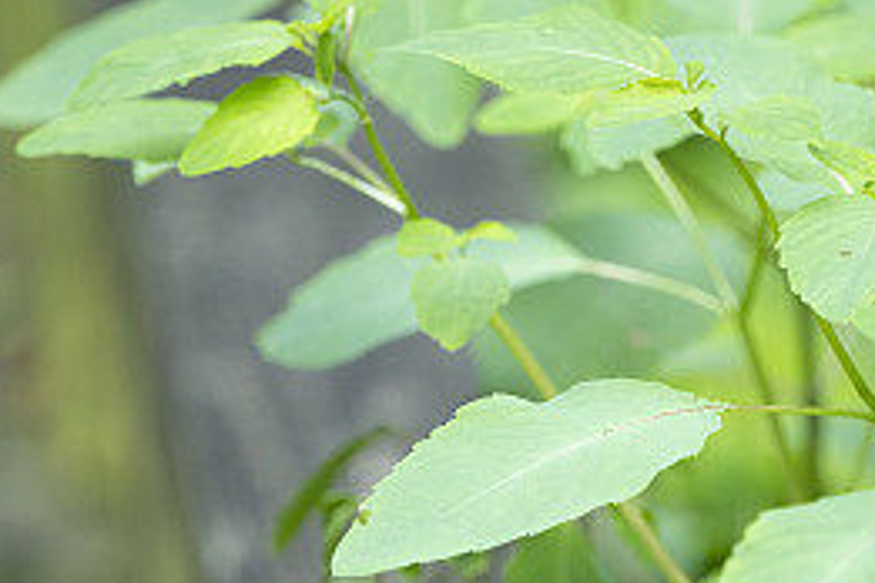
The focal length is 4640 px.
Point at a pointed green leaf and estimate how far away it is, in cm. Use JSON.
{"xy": [521, 470], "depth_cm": 88.0}
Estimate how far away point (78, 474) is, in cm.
183.2
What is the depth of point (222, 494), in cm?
133.3
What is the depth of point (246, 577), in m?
1.28
